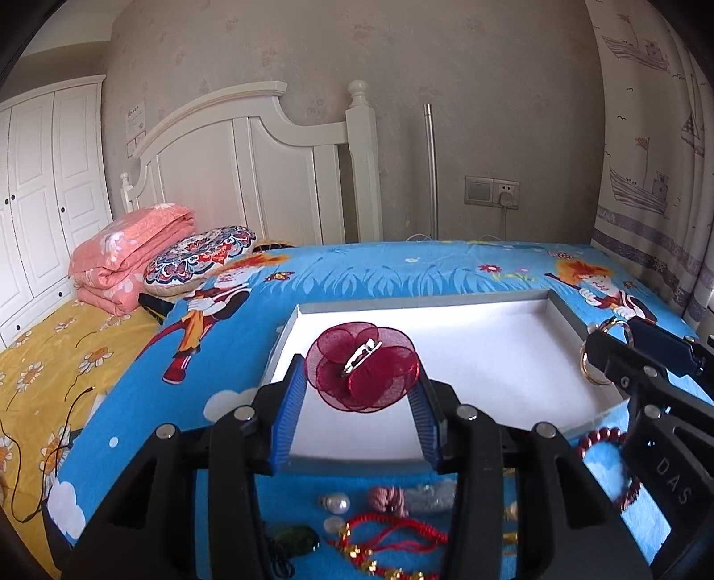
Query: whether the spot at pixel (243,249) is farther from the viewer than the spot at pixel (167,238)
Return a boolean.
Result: false
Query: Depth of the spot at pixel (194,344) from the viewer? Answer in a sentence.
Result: From the viewpoint of this photo, the spot at pixel (194,344) is 282 millimeters away.
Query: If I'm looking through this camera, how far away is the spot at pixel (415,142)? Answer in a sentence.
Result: The estimated depth of the spot at pixel (415,142) from the camera is 720 millimeters.
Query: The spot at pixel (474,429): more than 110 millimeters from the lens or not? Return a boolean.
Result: false
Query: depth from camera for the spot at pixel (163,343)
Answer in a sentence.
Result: The spot at pixel (163,343) lies at roughly 286 millimeters from the camera.
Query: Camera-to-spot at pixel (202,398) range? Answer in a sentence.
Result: Looking through the camera, the spot at pixel (202,398) is about 211 millimeters away.
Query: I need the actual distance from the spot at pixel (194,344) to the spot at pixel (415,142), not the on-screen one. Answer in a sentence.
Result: Measured in 3D, the distance from the spot at pixel (194,344) to the spot at pixel (415,142) is 768 millimeters.
